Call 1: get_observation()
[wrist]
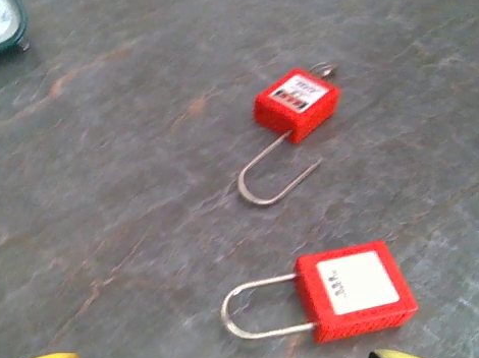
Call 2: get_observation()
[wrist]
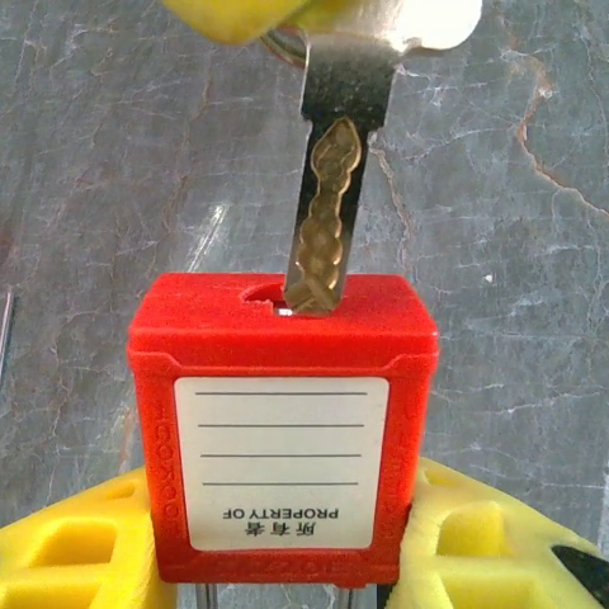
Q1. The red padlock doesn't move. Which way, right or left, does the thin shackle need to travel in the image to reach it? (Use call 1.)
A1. right

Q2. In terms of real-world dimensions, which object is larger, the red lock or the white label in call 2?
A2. red lock

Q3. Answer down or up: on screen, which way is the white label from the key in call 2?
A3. down

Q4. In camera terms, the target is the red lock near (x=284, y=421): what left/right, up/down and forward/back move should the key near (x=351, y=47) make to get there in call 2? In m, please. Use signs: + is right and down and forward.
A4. -0.007, +0.042, +0.012

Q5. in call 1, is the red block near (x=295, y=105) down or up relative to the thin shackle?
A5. up

